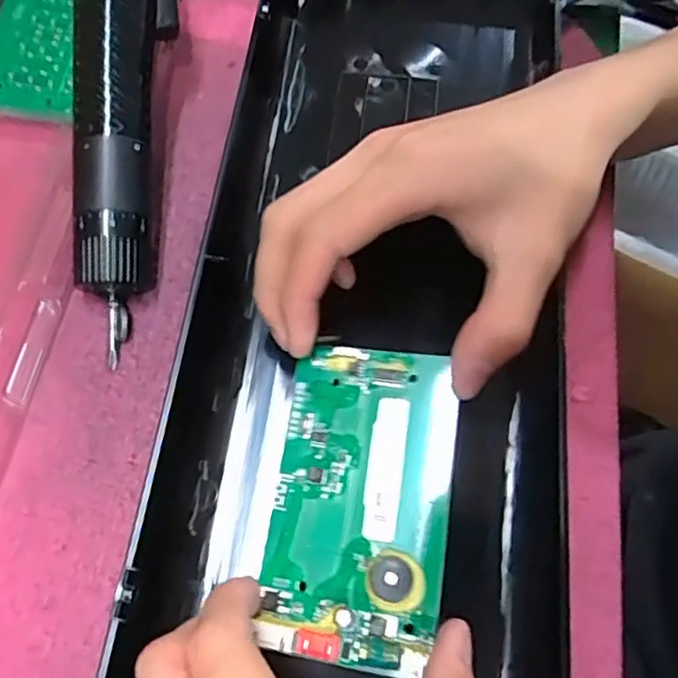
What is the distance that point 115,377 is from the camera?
27.2 cm

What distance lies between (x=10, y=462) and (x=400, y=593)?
0.162 metres

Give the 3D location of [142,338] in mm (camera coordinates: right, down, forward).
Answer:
(-86, 0, 280)

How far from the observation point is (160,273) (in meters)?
0.294

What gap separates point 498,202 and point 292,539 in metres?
0.135

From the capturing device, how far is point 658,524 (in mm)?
428

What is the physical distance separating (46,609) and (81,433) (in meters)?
0.067

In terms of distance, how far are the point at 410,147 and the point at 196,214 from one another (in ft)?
0.405

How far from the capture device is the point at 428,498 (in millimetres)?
226

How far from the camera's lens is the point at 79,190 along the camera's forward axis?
0.870ft

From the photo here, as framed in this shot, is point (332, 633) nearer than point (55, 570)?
Yes

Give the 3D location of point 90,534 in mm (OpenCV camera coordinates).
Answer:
(-96, 76, 246)

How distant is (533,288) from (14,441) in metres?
0.209

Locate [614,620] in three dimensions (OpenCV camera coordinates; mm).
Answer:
(97, 100, 238)

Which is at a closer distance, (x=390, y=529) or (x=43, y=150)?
(x=390, y=529)

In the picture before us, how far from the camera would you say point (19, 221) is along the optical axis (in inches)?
11.85

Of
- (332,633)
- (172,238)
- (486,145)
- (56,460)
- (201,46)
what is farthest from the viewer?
(201,46)

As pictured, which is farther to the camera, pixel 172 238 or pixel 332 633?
pixel 172 238

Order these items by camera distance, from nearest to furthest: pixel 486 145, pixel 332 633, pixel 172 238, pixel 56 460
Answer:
pixel 332 633 → pixel 486 145 → pixel 56 460 → pixel 172 238

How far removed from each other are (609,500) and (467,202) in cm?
12.7

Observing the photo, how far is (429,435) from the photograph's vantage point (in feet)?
0.768

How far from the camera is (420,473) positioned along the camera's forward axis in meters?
0.230

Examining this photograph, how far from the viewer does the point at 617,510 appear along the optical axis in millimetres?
253
